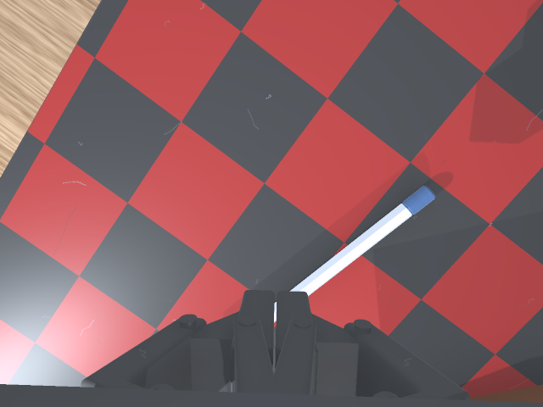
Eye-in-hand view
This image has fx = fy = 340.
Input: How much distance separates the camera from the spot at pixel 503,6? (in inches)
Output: about 5.8 inches
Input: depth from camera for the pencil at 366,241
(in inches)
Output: about 6.3 inches
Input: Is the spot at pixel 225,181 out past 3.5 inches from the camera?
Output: yes
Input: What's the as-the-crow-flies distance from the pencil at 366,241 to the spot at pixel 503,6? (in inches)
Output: about 4.6 inches
